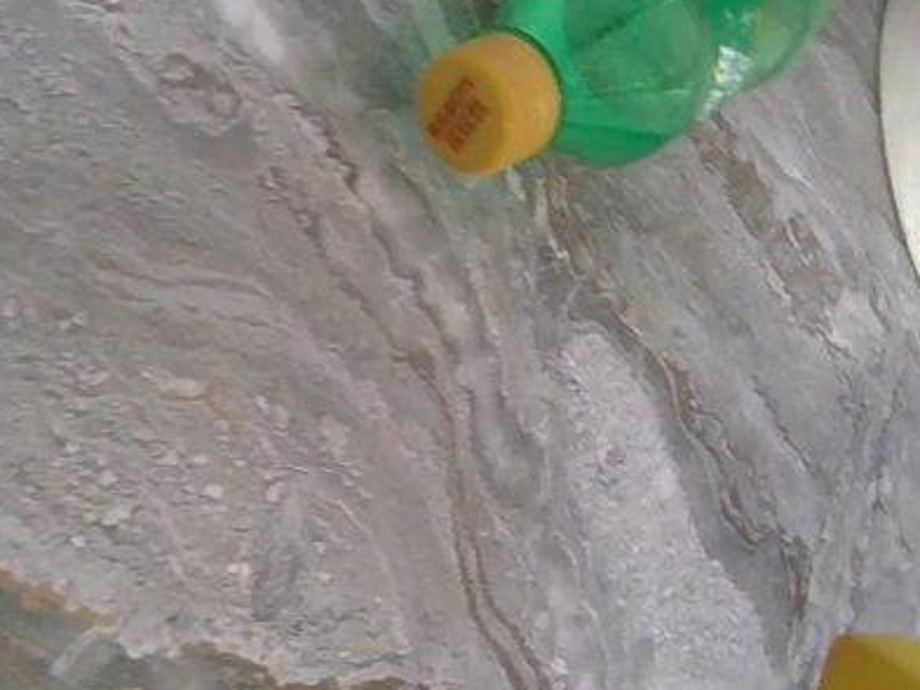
What depth would a depth sensor at the camera report for the green bottle @ <646, 17>?
21.9 centimeters
How much is the width of the yellow screw cap @ <491, 92>?
3.1 centimeters
Please report the distance between the lens and the yellow screw cap @ <491, 92>.
20.1 centimeters
